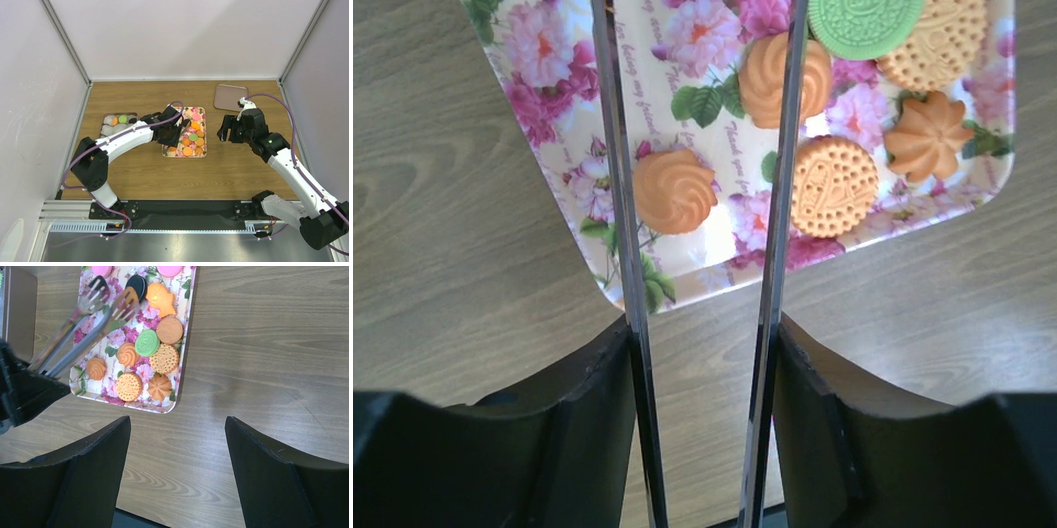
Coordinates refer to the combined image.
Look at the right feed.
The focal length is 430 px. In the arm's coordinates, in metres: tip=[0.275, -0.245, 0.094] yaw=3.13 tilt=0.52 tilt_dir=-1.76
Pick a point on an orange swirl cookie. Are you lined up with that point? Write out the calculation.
Orange swirl cookie: pixel (673, 192)
Spot straight below the gripper: (690, 245)
Gap right in the image ≈ -0.008 m
Gap up in the image ≈ 0.032 m
Image right, in the arm's axes = (cos(yaw), sin(yaw)) = (cos(3.13), sin(3.13)) = (-1.000, 0.012)
Image up, in the arm's axes = (-sin(yaw), cos(yaw)) = (-0.012, -1.000)
Move = gap right · image right + gap up · image up = -0.008 · (-1.000, 0.012) + 0.032 · (-0.012, -1.000) = (0.008, -0.032) m
Target = tip + move = (0.275, -0.245) + (0.008, -0.032) = (0.283, -0.277) m
Distance to move = √(0.008² + (-0.032)²) = 0.033 m
Lined up (within 0.02 m)? 0.033 ≥ 0.02, so no
